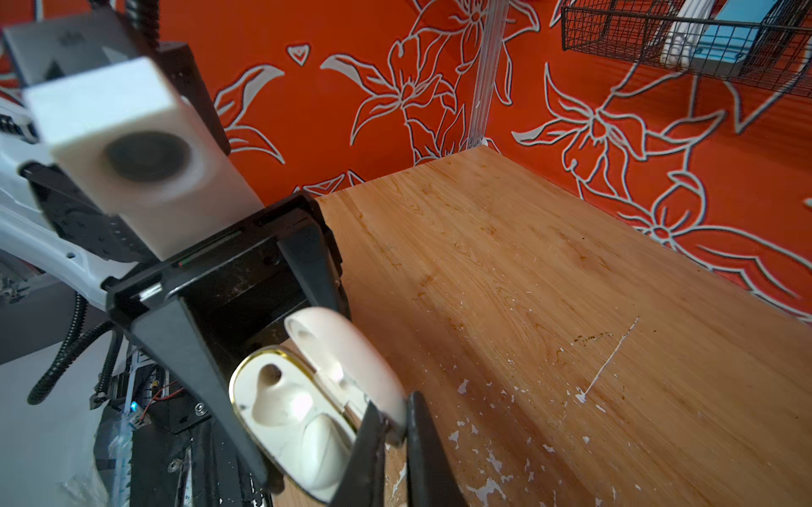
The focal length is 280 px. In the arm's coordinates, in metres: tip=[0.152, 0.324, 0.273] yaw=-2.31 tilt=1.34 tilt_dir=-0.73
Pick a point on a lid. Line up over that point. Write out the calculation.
Lid: at (356, 377)
Where the gripper would land: (393, 407)
Offset right in the image: about -0.010 m
Offset up in the image: about 0.003 m
Image right, in the arm's axes = (cos(yaw), sin(yaw)) = (cos(-2.31), sin(-2.31)) = (-0.674, -0.739)
Image up, in the arm's axes = (-sin(yaw), cos(yaw)) = (0.739, -0.674)
Move = offset right * image right + offset up * image up = -0.010 * (-0.674, -0.739) + 0.003 * (0.739, -0.674) = (0.009, 0.005) m
New position = tip + move = (0.152, 0.324) + (0.009, 0.005) = (0.161, 0.329) m
Distance to move = sqrt(0.009^2 + 0.005^2) = 0.010 m
Already lined up (within 0.02 m)? 0.010 < 0.02, so yes
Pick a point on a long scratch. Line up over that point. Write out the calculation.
Long scratch: at (582, 396)
Where the gripper would land: (393, 407)
Offset right in the image: about 0.219 m
Offset up in the image: about 0.110 m
Image right, in the arm's axes = (cos(yaw), sin(yaw)) = (cos(-2.31), sin(-2.31)) = (-0.674, -0.739)
Image up, in the arm's axes = (-sin(yaw), cos(yaw)) = (0.739, -0.674)
Move = offset right * image right + offset up * image up = 0.219 * (-0.674, -0.739) + 0.110 * (0.739, -0.674) = (-0.066, -0.236) m
New position = tip + move = (0.152, 0.324) + (-0.066, -0.236) = (0.086, 0.088) m
Distance to move = sqrt((-0.066)^2 + (-0.236)^2) = 0.245 m
Already lined up (within 0.02 m)? 0.245 >= 0.02, so no
